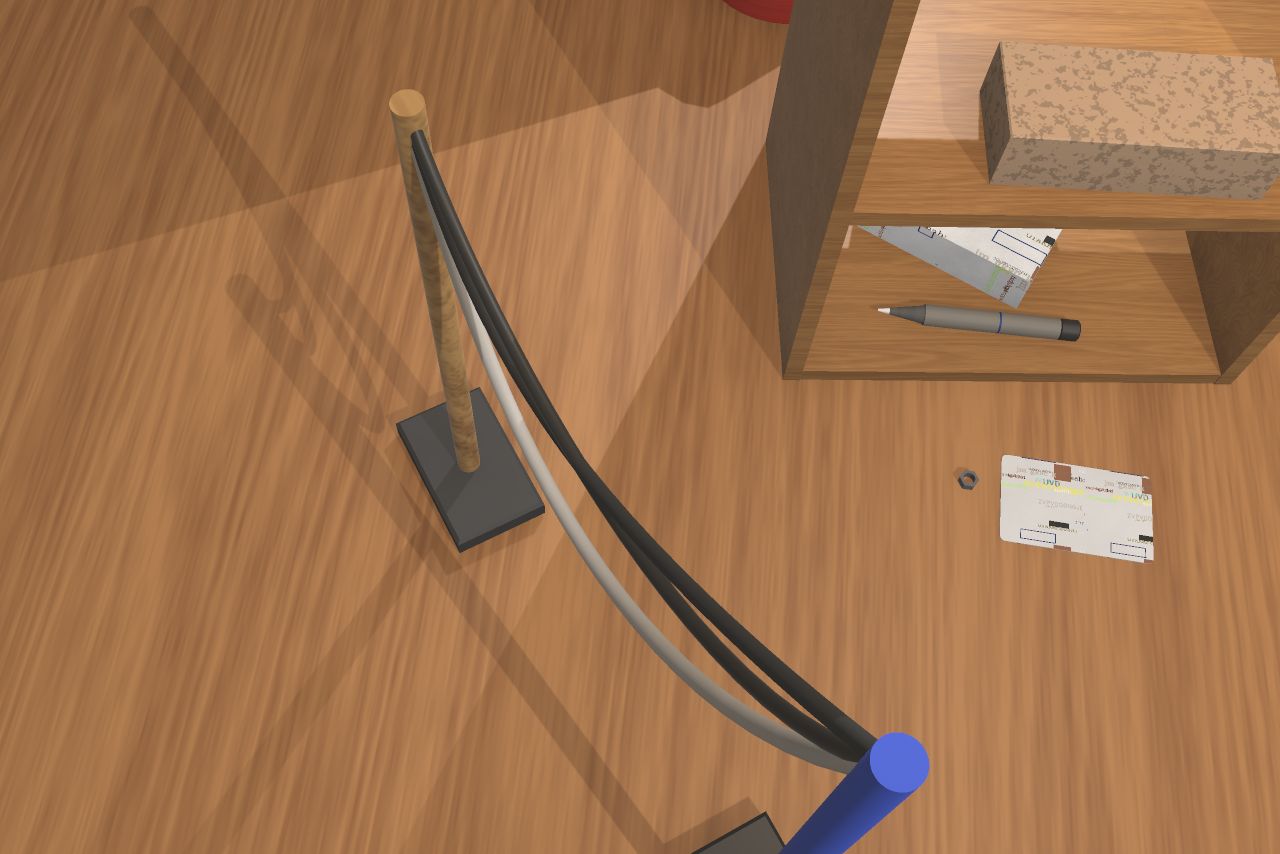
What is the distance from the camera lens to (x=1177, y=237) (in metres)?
0.808

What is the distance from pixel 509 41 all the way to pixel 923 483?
0.408 metres

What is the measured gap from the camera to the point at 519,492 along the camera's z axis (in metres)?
0.704

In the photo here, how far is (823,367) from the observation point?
0.754 m

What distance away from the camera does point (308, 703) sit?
662mm

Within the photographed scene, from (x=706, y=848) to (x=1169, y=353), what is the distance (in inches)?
15.88

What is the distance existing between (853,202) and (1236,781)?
35.9 cm

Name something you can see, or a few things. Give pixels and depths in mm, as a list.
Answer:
- box (1131, 121): 602 mm
- card (1076, 509): 730 mm

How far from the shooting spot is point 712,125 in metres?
0.846

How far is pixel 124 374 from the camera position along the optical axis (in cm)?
74.4

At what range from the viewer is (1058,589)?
709 mm

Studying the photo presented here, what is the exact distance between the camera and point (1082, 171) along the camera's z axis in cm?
61.5

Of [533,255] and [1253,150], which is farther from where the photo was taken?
[533,255]

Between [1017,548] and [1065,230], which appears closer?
[1017,548]

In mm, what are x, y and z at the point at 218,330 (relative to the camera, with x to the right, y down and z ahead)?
(-248, -57, 759)

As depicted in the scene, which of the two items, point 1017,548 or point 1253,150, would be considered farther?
point 1017,548

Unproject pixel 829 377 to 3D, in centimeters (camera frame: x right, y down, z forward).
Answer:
(11.2, -2.9, 76.0)

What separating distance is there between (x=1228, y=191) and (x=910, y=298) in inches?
7.87
